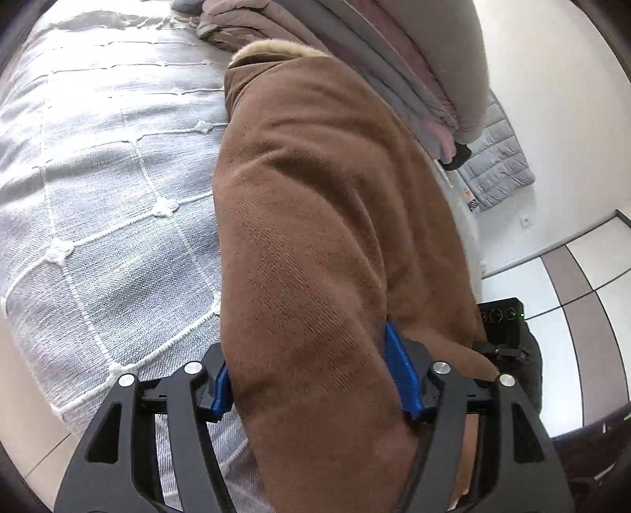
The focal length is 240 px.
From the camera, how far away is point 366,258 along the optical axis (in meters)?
0.098

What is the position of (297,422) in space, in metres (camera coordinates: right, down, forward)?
(-0.005, 0.054, 0.067)

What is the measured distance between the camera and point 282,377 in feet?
0.237

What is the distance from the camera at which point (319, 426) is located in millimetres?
65

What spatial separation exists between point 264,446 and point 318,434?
0.024m

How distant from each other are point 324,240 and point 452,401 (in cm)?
7.0

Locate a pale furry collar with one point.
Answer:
(272,49)

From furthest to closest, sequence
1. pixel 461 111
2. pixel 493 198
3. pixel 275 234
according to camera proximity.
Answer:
pixel 493 198
pixel 461 111
pixel 275 234

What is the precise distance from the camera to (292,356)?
0.074m

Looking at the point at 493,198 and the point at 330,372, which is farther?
the point at 493,198

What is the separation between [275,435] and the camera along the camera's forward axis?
0.068 meters

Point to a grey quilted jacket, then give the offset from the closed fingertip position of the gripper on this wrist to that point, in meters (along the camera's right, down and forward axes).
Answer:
(497, 158), offset (1.375, -0.781, 1.180)

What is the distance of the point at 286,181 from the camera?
96mm

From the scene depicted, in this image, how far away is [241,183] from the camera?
9.8 cm

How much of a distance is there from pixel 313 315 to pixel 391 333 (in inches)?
1.56

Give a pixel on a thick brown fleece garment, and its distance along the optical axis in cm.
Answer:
(323, 221), 9.1 cm

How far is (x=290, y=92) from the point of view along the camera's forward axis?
0.382ft

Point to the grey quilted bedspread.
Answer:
(99, 177)

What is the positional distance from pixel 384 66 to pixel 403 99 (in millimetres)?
111

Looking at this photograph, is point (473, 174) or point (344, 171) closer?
point (344, 171)

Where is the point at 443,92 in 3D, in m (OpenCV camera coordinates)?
(0.351, -0.448, 0.469)

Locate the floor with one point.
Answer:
[23, 394]
